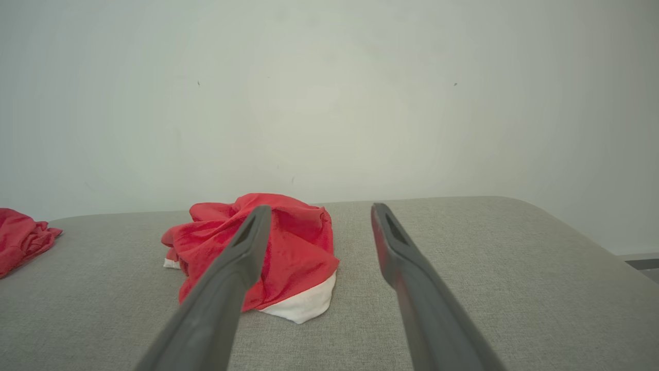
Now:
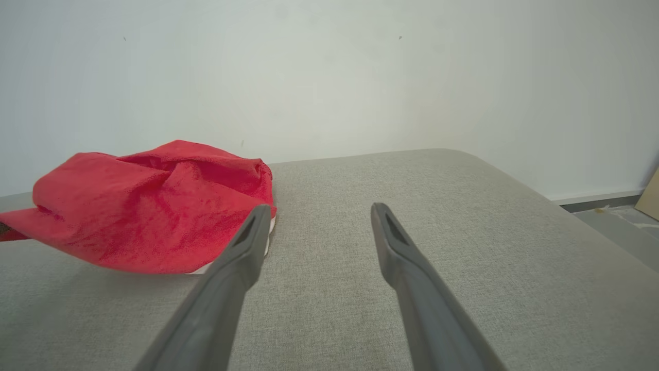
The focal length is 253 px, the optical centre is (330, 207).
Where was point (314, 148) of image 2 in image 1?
[361, 188]
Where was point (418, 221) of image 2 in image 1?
[486, 286]
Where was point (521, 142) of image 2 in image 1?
[582, 191]
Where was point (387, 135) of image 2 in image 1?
[437, 178]
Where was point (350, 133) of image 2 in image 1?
[398, 175]
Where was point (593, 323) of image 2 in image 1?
out of view
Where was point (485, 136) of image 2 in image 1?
[543, 183]
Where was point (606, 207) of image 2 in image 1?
out of view
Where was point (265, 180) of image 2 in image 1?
[326, 229]
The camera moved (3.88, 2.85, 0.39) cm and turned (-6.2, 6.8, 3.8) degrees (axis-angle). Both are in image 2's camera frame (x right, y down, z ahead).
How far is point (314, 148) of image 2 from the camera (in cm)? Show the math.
Same point in image 1: (361, 188)
Lens distortion: small
With the camera's turn undone = (361, 188) rotated by (6.2, -6.8, -3.8) degrees = (329, 159)
Disparity in x = 329 - 314 = 15 px
Pixels from centre = 329 - 330 = -1 px
Depth = (focal length × move right - pixels from centre × move ahead) / disparity = (253 × 3.88 - (-1) × 0.39) / 15 = (981.64 - (-0.39)) / 15 = 982.03 / 15 = 65.5 cm
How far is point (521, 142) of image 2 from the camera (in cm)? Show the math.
Same point in image 1: (582, 191)
Lens distortion: too large to triangulate
Estimated depth ≈ 70.3 cm
